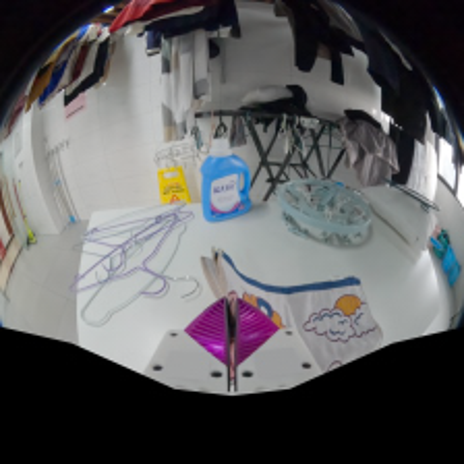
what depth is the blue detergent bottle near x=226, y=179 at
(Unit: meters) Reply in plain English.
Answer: 0.468 m from the camera.
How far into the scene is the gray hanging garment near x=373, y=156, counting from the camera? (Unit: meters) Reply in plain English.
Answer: Depth: 0.852 m.
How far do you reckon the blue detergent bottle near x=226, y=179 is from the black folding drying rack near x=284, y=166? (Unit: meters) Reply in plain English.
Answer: My estimate is 0.735 m.
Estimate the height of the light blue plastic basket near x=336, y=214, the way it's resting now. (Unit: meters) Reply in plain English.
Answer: I'd say 0.073 m.
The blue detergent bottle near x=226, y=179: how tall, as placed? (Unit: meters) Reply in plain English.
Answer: I'd say 0.212 m.
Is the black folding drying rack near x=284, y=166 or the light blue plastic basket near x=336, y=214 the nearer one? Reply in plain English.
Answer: That would be the light blue plastic basket.
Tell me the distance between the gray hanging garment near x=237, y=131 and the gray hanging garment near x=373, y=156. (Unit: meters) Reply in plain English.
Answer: Roughly 0.968 m.
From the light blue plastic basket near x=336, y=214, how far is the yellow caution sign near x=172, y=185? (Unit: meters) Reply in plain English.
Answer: About 1.272 m.
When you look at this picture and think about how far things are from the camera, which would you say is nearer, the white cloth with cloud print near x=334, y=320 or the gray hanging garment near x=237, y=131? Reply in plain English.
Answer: Closer: the white cloth with cloud print
